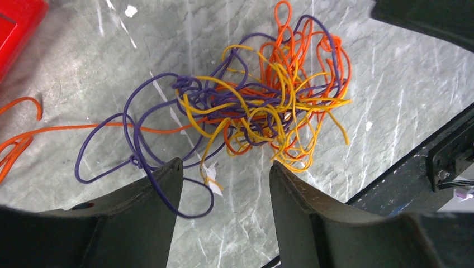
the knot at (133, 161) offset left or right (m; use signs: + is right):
-0.07
